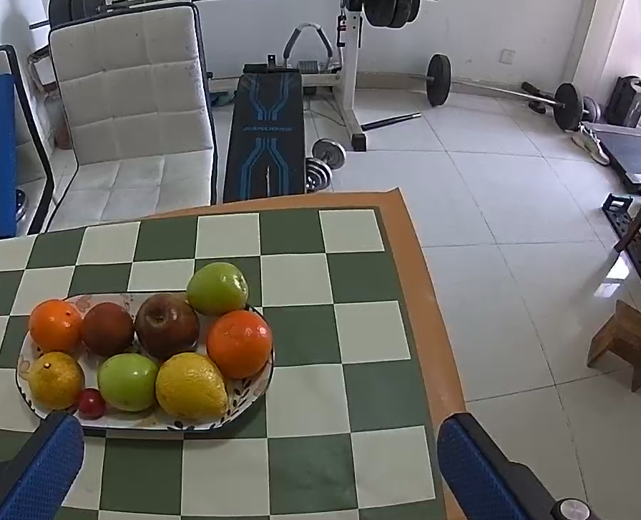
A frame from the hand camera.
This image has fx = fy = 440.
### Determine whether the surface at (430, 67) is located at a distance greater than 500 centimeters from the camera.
no

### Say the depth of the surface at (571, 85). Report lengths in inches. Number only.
83.3

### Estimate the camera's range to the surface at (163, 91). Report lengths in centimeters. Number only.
101.7

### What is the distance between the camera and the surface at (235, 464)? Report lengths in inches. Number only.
14.4

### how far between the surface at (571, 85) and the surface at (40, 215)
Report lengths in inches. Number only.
104.0

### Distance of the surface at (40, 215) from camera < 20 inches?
no

